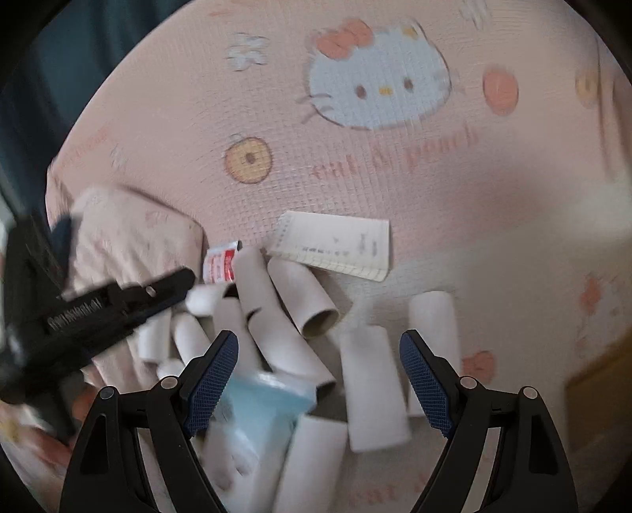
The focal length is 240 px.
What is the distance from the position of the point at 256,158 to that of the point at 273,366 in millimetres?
255

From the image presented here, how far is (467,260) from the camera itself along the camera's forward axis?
0.768ft

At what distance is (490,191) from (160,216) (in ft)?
1.62

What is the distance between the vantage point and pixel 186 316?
0.932 ft

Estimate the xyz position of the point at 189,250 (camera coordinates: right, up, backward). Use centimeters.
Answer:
(-19.7, 1.7, -34.7)

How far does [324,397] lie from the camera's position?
0.20 meters

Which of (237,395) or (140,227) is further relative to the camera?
(140,227)

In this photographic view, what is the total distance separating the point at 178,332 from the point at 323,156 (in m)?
0.29

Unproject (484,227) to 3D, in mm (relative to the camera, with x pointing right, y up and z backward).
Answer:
(211, 42, -245)

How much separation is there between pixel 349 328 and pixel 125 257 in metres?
0.34

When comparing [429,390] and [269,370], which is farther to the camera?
[269,370]

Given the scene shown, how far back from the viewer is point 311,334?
24.7 cm

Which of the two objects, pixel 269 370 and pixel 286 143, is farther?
pixel 286 143

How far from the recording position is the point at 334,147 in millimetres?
284

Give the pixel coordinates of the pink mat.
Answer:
(356,178)

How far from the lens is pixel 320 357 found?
230 mm

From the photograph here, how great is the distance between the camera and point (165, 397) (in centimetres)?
6.1

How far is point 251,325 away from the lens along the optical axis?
9.47 inches
